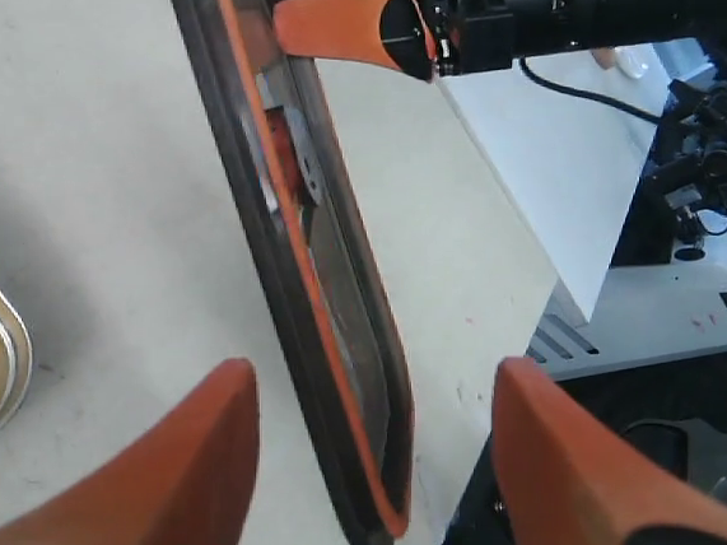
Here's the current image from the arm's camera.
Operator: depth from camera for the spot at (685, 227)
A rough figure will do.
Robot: 140 cm.
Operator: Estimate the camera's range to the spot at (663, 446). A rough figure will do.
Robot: 49 cm.
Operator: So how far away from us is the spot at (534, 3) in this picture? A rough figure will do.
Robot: 23 cm.
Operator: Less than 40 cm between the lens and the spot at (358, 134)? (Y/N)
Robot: N.
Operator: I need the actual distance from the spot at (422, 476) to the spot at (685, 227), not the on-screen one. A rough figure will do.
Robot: 113 cm.
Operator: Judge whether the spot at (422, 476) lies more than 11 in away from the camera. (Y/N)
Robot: Y.
